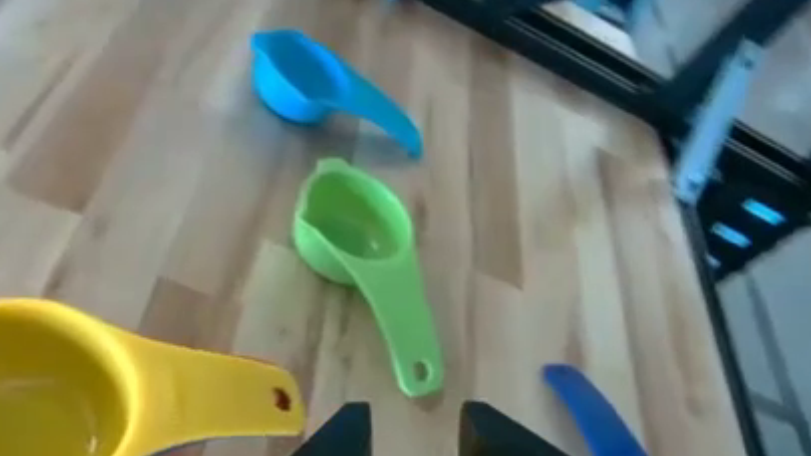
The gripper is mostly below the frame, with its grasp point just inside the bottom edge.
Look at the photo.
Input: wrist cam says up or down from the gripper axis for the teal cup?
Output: up
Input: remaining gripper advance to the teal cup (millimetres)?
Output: 338 millimetres
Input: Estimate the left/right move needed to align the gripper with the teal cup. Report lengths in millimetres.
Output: left by 51 millimetres
